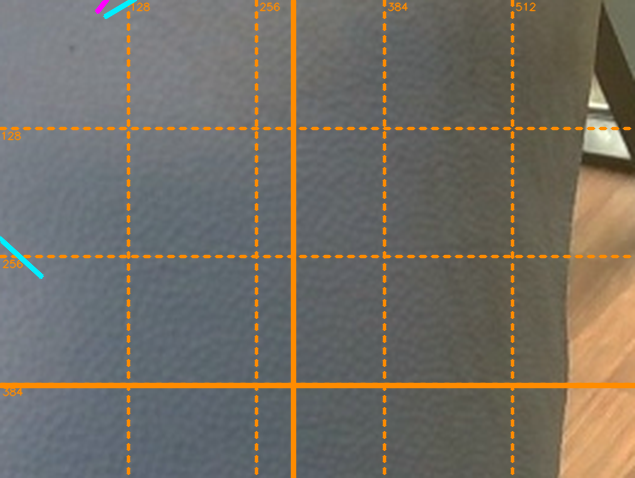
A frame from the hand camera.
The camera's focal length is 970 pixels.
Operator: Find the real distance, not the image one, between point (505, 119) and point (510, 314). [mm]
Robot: 14 mm
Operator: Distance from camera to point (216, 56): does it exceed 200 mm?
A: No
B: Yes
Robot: A
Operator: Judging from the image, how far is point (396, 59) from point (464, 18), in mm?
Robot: 6 mm
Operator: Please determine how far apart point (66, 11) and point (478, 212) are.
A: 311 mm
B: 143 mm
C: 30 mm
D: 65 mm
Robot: C
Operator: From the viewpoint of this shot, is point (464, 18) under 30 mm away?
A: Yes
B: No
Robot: B
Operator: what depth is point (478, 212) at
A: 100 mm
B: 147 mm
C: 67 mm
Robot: C
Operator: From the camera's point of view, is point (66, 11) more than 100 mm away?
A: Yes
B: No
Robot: B
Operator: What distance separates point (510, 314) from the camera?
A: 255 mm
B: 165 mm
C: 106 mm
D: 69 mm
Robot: D
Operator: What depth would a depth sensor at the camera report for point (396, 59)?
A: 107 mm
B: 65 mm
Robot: B
